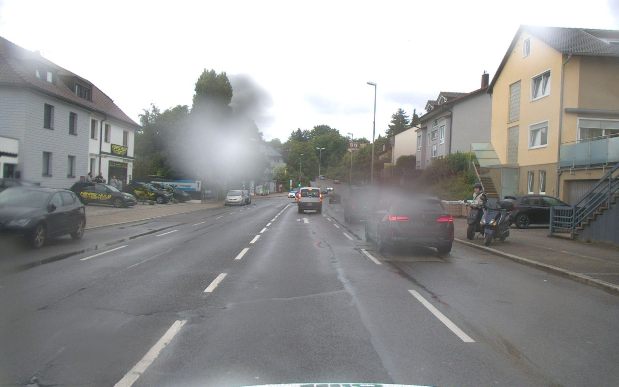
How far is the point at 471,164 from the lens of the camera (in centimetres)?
3874

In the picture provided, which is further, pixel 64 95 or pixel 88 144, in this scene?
pixel 88 144

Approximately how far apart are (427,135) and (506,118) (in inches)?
911

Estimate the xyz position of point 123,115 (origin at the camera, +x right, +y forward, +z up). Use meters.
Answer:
(-17.77, 48.51, 6.62)

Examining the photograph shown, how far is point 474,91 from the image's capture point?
158 feet

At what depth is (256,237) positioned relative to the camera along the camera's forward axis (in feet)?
56.4

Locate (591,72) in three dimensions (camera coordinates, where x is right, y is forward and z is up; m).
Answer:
(15.05, 28.31, 6.13)

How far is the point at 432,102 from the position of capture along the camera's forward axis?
188 feet

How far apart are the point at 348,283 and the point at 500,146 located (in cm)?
3099

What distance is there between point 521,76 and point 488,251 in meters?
23.0

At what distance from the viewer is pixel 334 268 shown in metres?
10.5

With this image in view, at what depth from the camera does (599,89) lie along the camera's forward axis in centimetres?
2833

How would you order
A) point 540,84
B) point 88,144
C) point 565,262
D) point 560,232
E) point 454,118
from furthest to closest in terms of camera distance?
point 454,118 > point 88,144 > point 540,84 > point 560,232 > point 565,262

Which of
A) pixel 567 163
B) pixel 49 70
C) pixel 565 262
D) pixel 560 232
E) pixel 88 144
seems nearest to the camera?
pixel 565 262

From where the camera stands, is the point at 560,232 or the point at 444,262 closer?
the point at 444,262

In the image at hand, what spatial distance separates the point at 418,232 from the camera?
41.3ft

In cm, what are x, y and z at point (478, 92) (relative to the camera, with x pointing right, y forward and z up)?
(1531, 4852, 871)

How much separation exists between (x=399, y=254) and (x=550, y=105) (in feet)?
68.6

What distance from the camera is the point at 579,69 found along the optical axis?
92.8 feet

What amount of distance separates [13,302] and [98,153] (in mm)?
36304

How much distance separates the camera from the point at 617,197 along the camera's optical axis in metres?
15.0

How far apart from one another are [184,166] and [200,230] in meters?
35.8

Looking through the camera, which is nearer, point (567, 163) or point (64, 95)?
point (567, 163)
